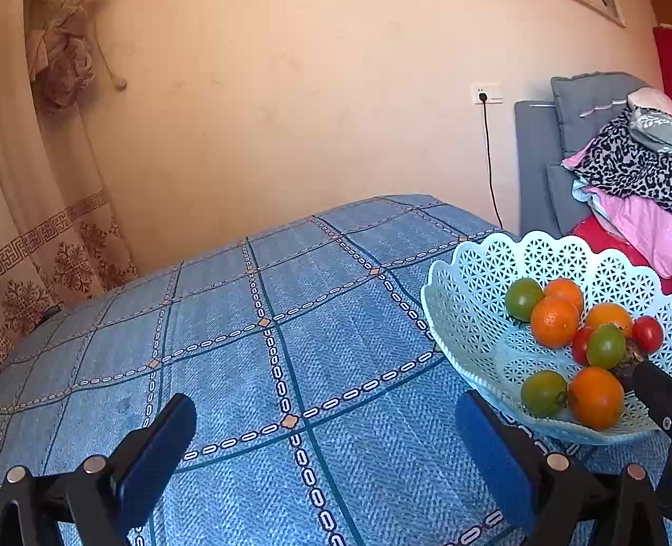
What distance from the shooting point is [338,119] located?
3.489ft

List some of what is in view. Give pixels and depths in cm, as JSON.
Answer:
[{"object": "blue cloth", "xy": [233, 375], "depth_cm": 25.9}]

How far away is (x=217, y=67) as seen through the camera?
2.868 ft

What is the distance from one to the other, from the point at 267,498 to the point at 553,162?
1.596 m

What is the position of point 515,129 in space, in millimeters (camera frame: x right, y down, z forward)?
(837, -690, 1244)

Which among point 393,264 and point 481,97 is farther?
point 481,97

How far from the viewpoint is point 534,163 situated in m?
1.222

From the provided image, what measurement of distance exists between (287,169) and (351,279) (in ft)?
2.792

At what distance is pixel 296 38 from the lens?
2.957 ft

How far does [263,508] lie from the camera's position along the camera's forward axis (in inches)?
5.89

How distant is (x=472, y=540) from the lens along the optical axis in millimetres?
110

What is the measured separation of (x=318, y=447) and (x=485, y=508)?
11.2 centimetres

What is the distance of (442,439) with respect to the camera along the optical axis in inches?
6.67

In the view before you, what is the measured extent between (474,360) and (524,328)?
67 mm

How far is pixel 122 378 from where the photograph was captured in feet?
0.893

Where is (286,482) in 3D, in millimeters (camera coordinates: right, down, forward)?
(-30, 127, 165)

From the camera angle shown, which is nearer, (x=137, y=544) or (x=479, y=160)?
(x=137, y=544)

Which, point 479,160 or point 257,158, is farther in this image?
point 479,160
